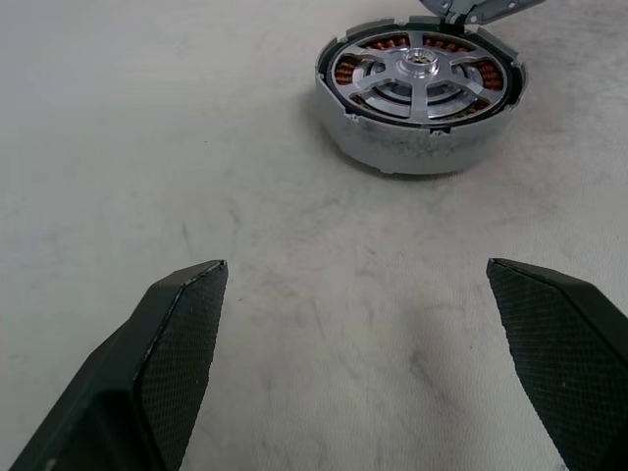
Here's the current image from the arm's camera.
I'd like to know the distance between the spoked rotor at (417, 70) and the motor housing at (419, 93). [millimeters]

15 mm

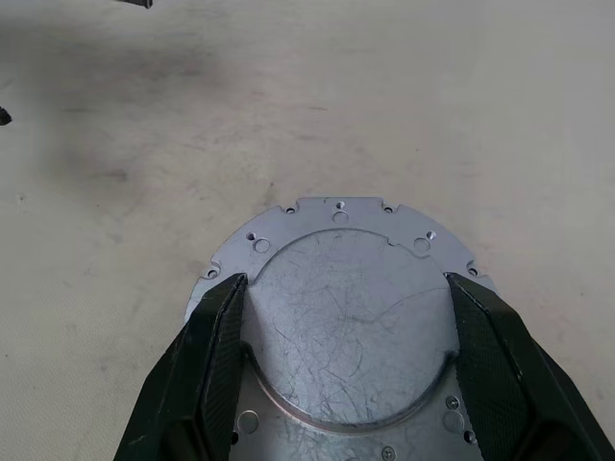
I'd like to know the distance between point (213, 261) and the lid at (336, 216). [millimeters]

39 mm

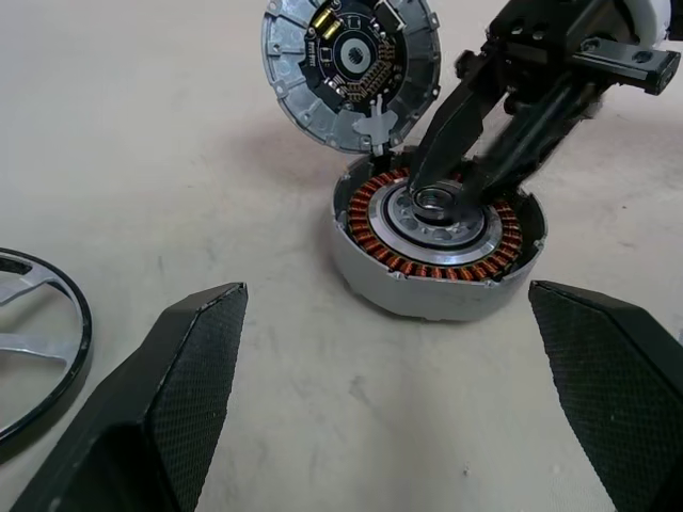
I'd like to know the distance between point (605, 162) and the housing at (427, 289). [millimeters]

177 mm

